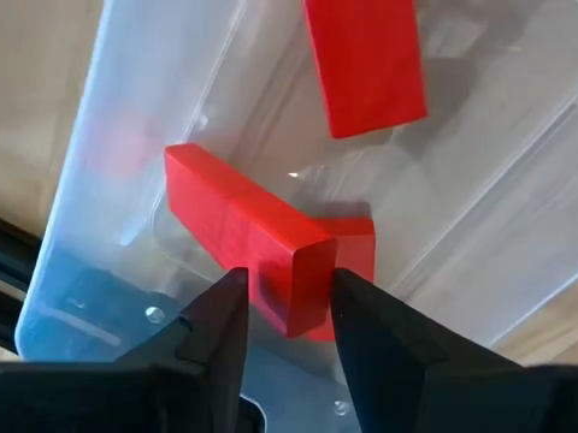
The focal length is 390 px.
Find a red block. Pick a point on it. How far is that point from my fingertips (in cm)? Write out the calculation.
Where the fingertips would meet: pixel (296, 288), depth: about 11.0 cm
Red block: pixel (363, 30), depth: about 10.9 cm
Forward = object depth - fingertip depth = 10.9 - 11.0 = -0.1 cm
Right of the fingertips: about 1.9 cm
Down from the fingertips: about -7.2 cm
Distance = sqrt(forward^2 + right^2 + down^2) = sqrt((-0.1)^2 + 1.9^2 + (-7.2)^2) = 7.4 cm
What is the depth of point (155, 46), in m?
0.148
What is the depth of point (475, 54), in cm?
13.3
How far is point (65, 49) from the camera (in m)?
0.154
